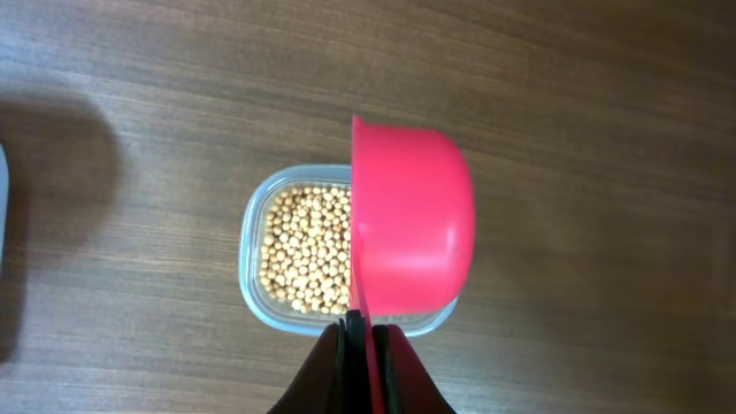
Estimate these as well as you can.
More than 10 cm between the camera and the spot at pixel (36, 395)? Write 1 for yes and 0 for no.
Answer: 1
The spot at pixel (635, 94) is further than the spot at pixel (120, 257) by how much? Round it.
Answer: The spot at pixel (635, 94) sits 9 cm further back.
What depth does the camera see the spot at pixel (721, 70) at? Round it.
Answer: Looks like 41 cm.
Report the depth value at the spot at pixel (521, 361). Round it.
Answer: Close to 37 cm.
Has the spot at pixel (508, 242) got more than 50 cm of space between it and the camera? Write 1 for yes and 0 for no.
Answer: 0
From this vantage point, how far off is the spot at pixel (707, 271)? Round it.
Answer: About 41 cm.
